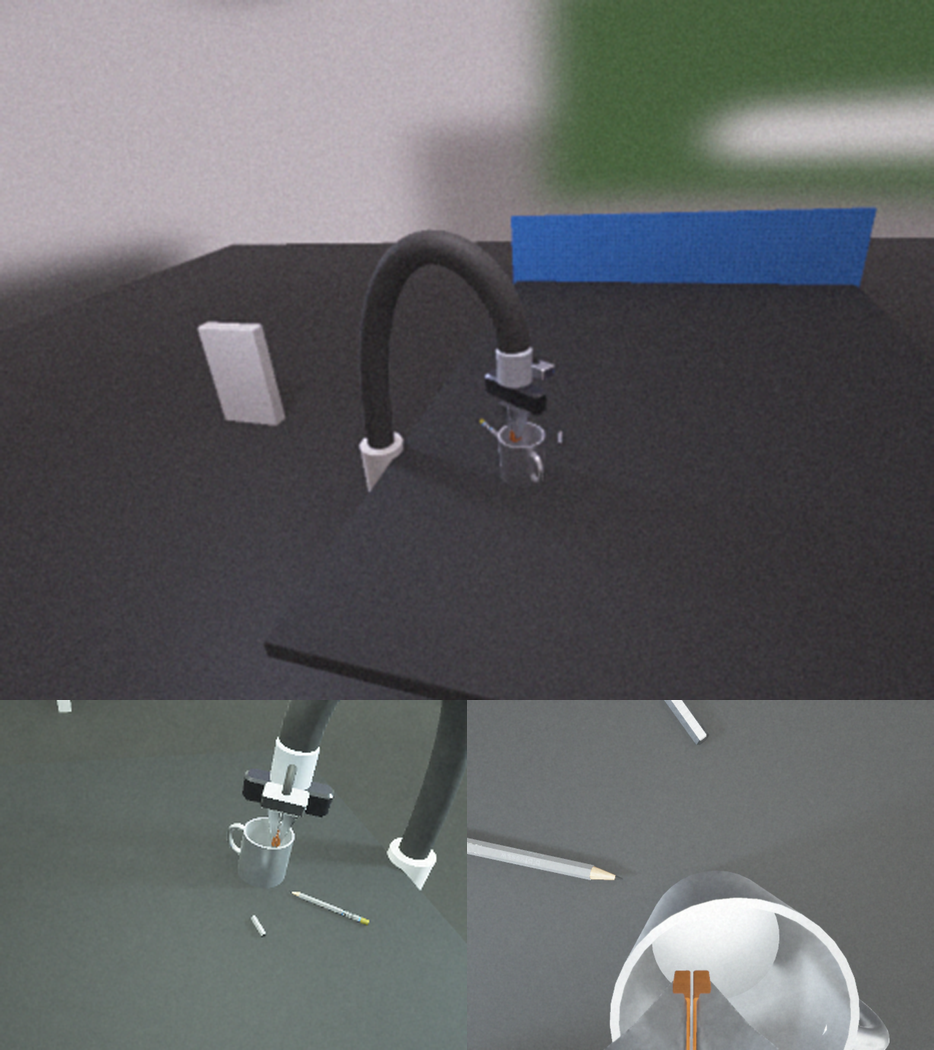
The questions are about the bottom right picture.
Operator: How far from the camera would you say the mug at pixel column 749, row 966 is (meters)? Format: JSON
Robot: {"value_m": 0.189}
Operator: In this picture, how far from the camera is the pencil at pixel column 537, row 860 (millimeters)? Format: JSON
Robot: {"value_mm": 173}
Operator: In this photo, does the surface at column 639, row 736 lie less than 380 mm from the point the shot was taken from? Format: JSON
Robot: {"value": true}
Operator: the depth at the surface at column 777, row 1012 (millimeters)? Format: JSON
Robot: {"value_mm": 155}
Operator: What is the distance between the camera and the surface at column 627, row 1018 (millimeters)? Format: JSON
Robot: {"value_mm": 113}
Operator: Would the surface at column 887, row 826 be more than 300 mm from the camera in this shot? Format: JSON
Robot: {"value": false}
